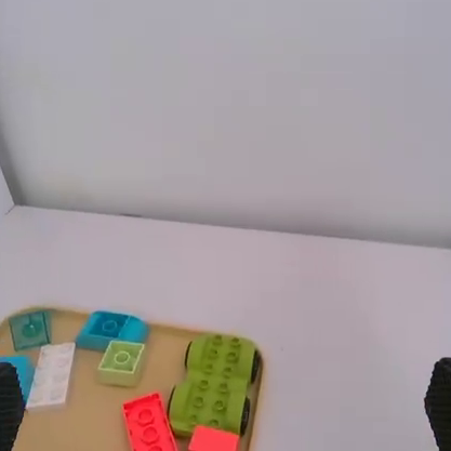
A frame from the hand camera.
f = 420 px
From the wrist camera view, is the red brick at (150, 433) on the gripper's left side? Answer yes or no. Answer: yes
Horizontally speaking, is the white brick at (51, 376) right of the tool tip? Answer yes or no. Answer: no
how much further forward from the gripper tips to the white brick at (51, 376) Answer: About 20.4 cm.
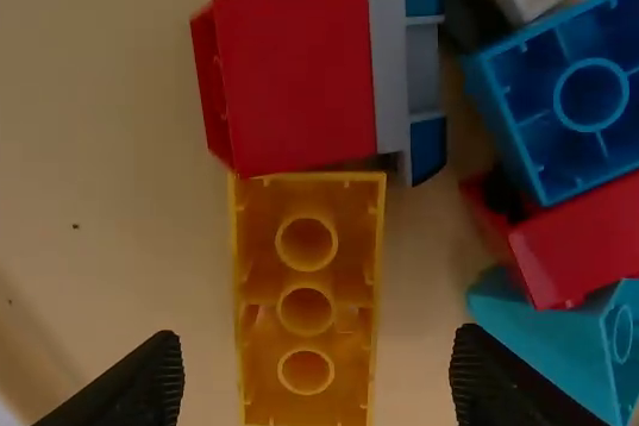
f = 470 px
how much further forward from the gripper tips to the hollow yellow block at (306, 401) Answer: About 1.2 cm.
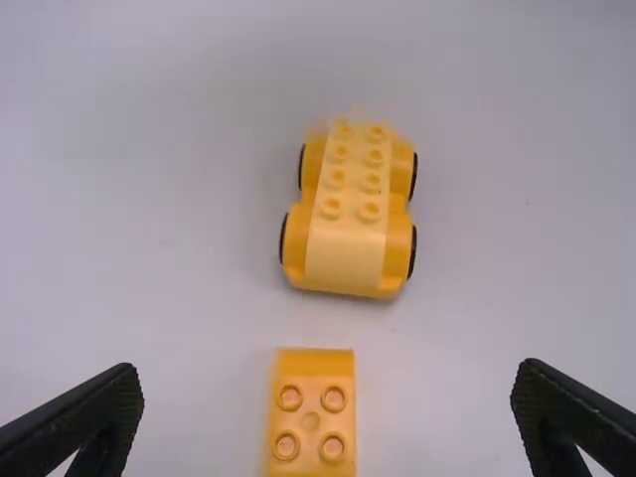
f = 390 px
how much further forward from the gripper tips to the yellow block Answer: About 2.5 cm.
